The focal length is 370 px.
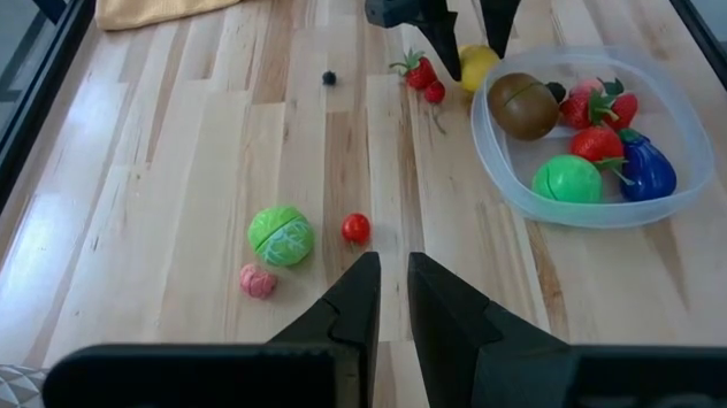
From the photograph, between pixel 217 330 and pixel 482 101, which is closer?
pixel 217 330

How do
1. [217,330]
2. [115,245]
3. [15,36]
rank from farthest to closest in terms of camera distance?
[15,36] > [115,245] > [217,330]

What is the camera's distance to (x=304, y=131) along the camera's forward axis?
1.215ft

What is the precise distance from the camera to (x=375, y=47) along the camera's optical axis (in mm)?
419

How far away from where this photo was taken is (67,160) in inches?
14.86

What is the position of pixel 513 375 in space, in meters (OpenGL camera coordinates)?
(0.020, -0.023, -0.049)

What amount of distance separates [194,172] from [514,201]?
0.292m

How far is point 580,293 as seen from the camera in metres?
0.278

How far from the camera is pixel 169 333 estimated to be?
28.8 cm

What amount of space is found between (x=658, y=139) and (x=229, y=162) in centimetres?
40.0

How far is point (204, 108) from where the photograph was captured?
396mm

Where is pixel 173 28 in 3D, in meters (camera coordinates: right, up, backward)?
(-0.237, 0.220, -0.464)

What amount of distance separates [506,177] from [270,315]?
221mm

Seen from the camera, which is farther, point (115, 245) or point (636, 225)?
point (115, 245)

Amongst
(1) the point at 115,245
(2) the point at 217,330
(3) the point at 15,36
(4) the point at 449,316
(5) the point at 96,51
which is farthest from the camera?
(3) the point at 15,36

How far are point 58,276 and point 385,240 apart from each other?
0.283 metres

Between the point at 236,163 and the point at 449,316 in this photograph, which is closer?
the point at 449,316

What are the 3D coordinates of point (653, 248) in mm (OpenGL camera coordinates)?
(230, -35, -289)

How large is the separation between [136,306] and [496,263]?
0.292 metres

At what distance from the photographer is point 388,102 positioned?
379 mm

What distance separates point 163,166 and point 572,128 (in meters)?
0.388

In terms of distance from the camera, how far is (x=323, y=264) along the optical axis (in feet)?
1.000

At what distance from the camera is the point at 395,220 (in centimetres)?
31.9
